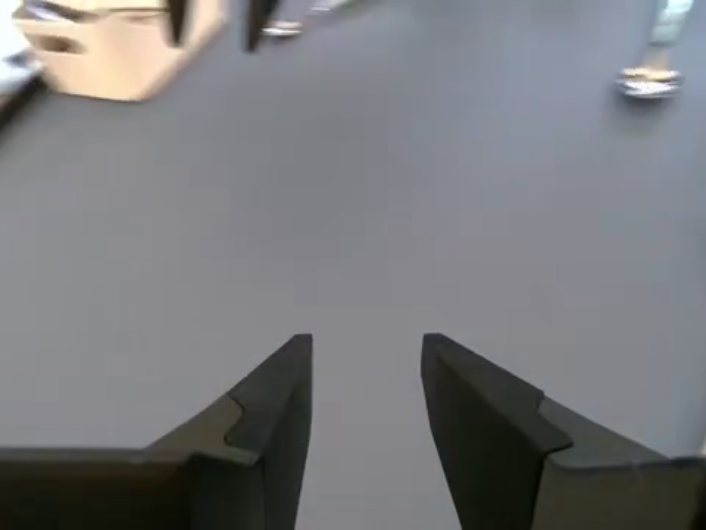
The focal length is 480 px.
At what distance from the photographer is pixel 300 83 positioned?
430 millimetres

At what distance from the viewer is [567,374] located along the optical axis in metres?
0.248

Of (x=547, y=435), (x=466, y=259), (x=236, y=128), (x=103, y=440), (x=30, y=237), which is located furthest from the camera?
(x=236, y=128)

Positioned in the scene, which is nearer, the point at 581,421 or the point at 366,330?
the point at 581,421

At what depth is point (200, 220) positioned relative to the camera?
1.119ft

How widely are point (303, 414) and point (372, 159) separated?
0.293 m

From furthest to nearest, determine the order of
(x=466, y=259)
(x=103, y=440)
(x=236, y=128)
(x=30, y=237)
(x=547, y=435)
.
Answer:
(x=236, y=128)
(x=30, y=237)
(x=466, y=259)
(x=103, y=440)
(x=547, y=435)

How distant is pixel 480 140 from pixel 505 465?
1.053ft

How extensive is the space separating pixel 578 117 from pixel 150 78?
377 mm

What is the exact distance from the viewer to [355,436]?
0.239 m

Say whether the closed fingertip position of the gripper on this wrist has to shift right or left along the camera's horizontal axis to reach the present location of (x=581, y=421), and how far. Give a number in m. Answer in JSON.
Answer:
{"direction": "right", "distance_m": 0.029}

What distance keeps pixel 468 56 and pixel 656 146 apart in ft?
0.559

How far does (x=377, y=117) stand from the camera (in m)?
0.388

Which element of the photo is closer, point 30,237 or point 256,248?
point 256,248

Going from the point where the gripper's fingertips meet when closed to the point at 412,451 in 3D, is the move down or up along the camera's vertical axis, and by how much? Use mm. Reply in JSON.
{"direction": "down", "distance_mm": 70}

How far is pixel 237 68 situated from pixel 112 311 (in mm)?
276

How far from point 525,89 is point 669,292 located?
0.198 meters

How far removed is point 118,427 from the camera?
0.828ft

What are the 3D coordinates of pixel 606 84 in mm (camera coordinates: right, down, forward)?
(195, -139, 381)

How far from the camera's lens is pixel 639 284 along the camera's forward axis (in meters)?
0.275

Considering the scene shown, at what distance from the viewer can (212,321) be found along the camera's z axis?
287mm

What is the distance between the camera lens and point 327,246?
1.029 ft

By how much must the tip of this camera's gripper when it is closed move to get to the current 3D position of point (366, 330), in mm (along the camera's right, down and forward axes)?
(5, 17, 164)

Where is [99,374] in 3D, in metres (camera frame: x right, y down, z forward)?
(-0.152, 0.065, 0.273)

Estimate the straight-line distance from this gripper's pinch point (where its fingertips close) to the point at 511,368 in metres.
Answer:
0.167

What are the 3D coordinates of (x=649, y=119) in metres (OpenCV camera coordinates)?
(0.211, -0.103, 0.353)

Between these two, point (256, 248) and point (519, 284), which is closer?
point (519, 284)
